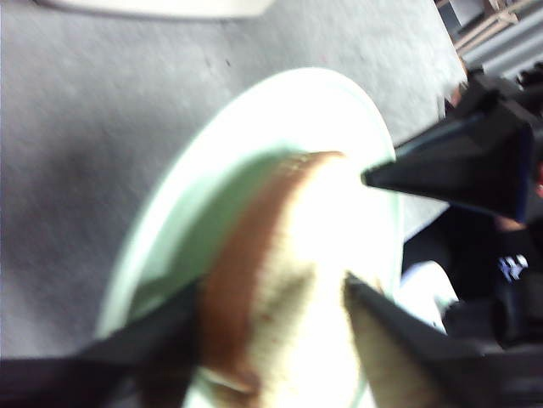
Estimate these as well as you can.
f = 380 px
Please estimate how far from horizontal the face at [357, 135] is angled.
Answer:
28 deg
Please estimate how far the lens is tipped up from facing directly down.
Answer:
42 deg
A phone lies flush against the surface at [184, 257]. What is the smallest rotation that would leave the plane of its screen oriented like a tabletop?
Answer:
42 deg
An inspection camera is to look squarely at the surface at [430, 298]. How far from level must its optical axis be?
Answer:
79 deg
